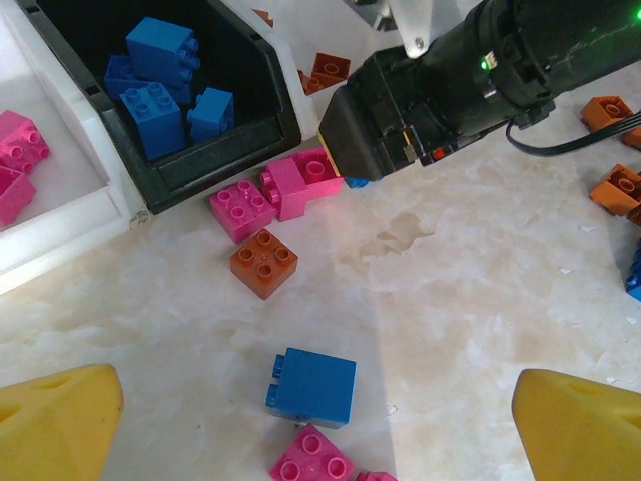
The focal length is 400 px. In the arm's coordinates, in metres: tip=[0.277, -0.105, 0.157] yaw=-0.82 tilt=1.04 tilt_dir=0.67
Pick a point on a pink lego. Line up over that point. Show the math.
Pink lego: at (312, 460)
Spot straight below the gripper: (277, 449)
Offset right in the image ≈ 0.016 m
Offset up in the image ≈ -0.006 m
Image right, in the arm's axes = (cos(yaw), sin(yaw)) = (cos(-0.82), sin(-0.82)) = (0.682, -0.731)
Image up, in the arm's axes = (-sin(yaw), cos(yaw)) = (0.731, 0.682)
Move = offset right × image right + offset up × image up = 0.016 × (0.682, -0.731) + (-0.006) × (0.731, 0.682) = (0.007, -0.016) m
Target = tip + move = (0.277, -0.105) + (0.007, -0.016) = (0.284, -0.121) m
Length of the move = √(0.007² + (-0.016)²) = 0.017 m
Lined up to begin with (within 0.02 m)? 0.017 < 0.02, so yes
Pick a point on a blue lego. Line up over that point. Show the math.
Blue lego: at (314, 390)
Spot straight below the gripper: (277, 449)
Offset right in the image ≈ 0.015 m
Offset up in the image ≈ 0.025 m
Image right, in the arm's axes = (cos(yaw), sin(yaw)) = (cos(-0.82), sin(-0.82)) = (0.682, -0.731)
Image up, in the arm's axes = (-sin(yaw), cos(yaw)) = (0.731, 0.682)
Move = offset right × image right + offset up × image up = 0.015 × (0.682, -0.731) + 0.025 × (0.731, 0.682) = (0.029, 0.006) m
Target = tip + move = (0.277, -0.105) + (0.029, 0.006) = (0.306, -0.099) m
Length of the move = √(0.029² + 0.006²) = 0.030 m
Lined up to begin with (within 0.02 m)? 0.030 ≥ 0.02, so no
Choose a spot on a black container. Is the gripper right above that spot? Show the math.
Black container: at (83, 30)
Spot straight below the gripper: (277, 449)
Offset right in the image ≈ -0.169 m
Offset up in the image ≈ 0.276 m
Image right, in the arm's axes = (cos(yaw), sin(yaw)) = (cos(-0.82), sin(-0.82)) = (0.682, -0.731)
Image up, in the arm's axes = (-sin(yaw), cos(yaw)) = (0.731, 0.682)
Move = offset right × image right + offset up × image up = -0.169 × (0.682, -0.731) + 0.276 × (0.731, 0.682) = (0.086, 0.312) m
Target = tip + move = (0.277, -0.105) + (0.086, 0.312) = (0.363, 0.207) m
Length of the move = √(0.086² + 0.312²) = 0.324 m
Lined up (within 0.02 m)? 0.324 ≥ 0.02, so no
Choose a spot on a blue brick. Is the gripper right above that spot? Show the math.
Blue brick: at (152, 107)
Spot straight below the gripper: (277, 449)
Offset right in the image ≈ -0.103 m
Offset up in the image ≈ 0.205 m
Image right, in the arm's axes = (cos(yaw), sin(yaw)) = (cos(-0.82), sin(-0.82)) = (0.682, -0.731)
Image up, in the arm's axes = (-sin(yaw), cos(yaw)) = (0.731, 0.682)
Move = offset right × image right + offset up × image up = -0.103 × (0.682, -0.731) + 0.205 × (0.731, 0.682) = (0.080, 0.215) m
Target = tip + move = (0.277, -0.105) + (0.080, 0.215) = (0.357, 0.110) m
Length of the move = √(0.080² + 0.215²) = 0.229 m
Lined up (within 0.02 m)? 0.229 ≥ 0.02, so no
